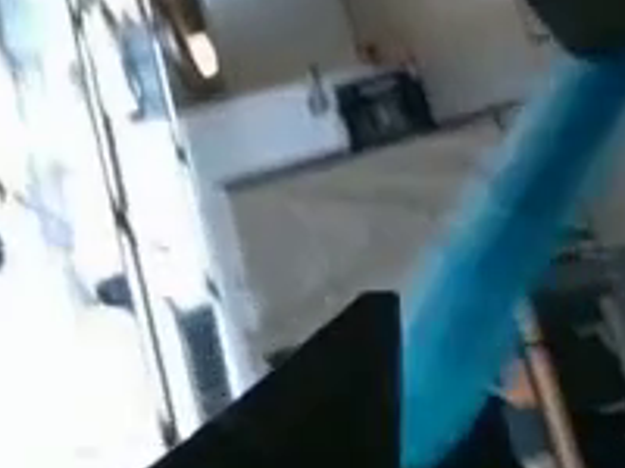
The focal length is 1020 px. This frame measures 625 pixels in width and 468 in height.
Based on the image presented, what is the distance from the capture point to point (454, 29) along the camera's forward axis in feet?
15.67

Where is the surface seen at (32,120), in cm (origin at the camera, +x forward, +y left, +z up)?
(385.1, 101.6, 42.6)

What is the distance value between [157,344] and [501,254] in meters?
4.03

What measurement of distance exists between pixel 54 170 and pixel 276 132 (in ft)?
3.79

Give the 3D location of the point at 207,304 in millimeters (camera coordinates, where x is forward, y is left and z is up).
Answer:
(4330, 421, -287)

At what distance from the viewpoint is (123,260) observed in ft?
13.19

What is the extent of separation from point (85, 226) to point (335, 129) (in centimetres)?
130.9

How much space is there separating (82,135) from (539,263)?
4.02 metres

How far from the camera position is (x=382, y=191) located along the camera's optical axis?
4.61m

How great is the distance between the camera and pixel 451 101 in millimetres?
4786

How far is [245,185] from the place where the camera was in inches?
180.81

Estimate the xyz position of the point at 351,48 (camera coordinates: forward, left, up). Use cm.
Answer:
(472.6, -19.2, 87.5)

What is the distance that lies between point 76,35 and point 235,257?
1162 millimetres

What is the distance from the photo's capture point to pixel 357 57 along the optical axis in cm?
476.6

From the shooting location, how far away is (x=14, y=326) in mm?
3599

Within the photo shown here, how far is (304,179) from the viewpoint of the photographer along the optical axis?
4601 mm

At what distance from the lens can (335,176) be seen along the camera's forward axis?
4.61 meters
